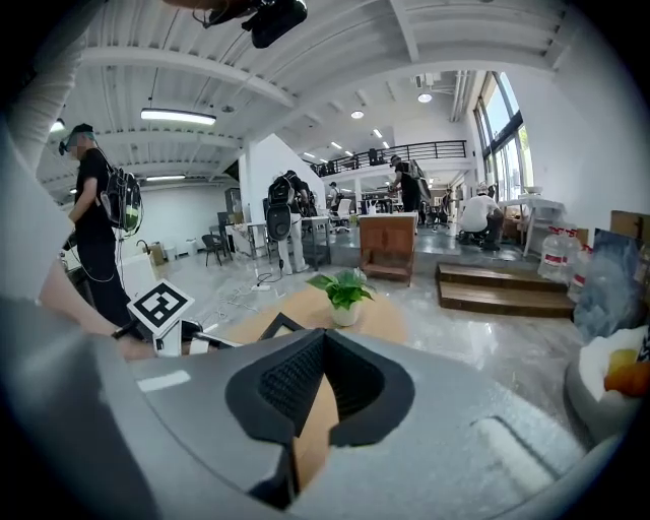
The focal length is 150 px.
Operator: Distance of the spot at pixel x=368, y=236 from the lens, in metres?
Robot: I'd say 1.601 metres.
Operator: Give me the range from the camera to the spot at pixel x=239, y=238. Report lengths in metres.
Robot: Close to 3.168 metres.
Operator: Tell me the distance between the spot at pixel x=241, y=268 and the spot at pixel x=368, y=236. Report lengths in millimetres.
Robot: roughly 2272 millimetres
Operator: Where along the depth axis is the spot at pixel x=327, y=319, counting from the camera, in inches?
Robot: It's about 19.3 inches away.
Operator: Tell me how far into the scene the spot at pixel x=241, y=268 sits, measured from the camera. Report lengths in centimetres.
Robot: Roughly 259.9 centimetres.
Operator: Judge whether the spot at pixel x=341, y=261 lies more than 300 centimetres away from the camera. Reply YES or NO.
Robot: NO
